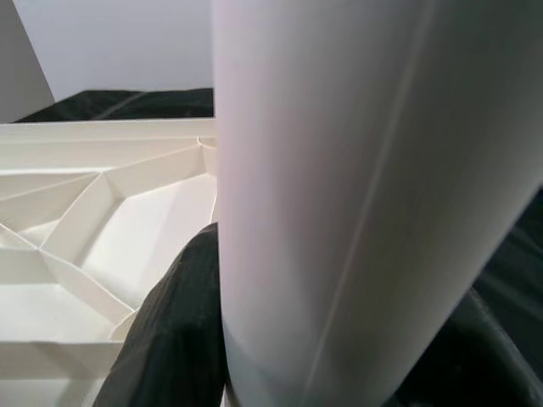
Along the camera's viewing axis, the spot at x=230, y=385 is 6 centimetres out.
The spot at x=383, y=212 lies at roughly 5 centimetres from the camera.
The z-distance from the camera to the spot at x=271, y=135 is 5 centimetres.
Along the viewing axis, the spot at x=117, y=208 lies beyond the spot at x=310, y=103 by 26 centimetres.
